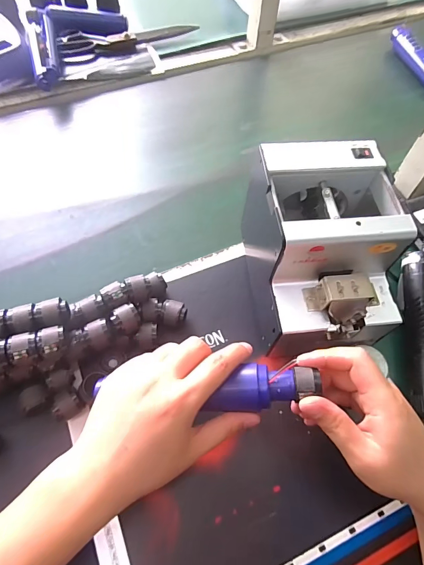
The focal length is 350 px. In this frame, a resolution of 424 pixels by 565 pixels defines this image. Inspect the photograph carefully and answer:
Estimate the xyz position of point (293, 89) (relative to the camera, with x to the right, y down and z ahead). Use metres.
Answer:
(0.162, -0.382, 0.701)

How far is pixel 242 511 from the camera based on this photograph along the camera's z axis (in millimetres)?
321

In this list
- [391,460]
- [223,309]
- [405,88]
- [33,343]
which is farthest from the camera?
[405,88]

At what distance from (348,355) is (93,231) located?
36.6 centimetres

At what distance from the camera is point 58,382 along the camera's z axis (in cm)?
34.9

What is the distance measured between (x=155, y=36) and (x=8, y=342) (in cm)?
67.2

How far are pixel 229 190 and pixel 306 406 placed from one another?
0.33 meters

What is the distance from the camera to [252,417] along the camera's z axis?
0.29 m

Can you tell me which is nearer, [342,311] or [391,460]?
[391,460]

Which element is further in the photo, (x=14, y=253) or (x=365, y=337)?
(x=14, y=253)

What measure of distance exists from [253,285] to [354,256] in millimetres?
128

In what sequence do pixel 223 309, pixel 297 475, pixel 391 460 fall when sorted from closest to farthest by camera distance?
pixel 391 460, pixel 297 475, pixel 223 309

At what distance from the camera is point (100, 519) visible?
0.788 feet

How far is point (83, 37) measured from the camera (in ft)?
2.23

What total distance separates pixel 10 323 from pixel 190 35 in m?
0.67

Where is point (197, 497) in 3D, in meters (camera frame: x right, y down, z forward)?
(-0.013, 0.201, 0.324)

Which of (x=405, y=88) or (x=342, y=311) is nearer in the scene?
(x=342, y=311)

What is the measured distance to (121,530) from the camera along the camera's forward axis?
31.0 centimetres

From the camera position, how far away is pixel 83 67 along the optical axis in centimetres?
67.9

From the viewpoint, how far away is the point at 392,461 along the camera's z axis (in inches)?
9.99

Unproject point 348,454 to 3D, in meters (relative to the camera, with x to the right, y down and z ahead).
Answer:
(0.106, 0.134, 0.267)

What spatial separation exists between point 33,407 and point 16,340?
0.08 metres

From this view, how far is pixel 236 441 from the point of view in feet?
1.14
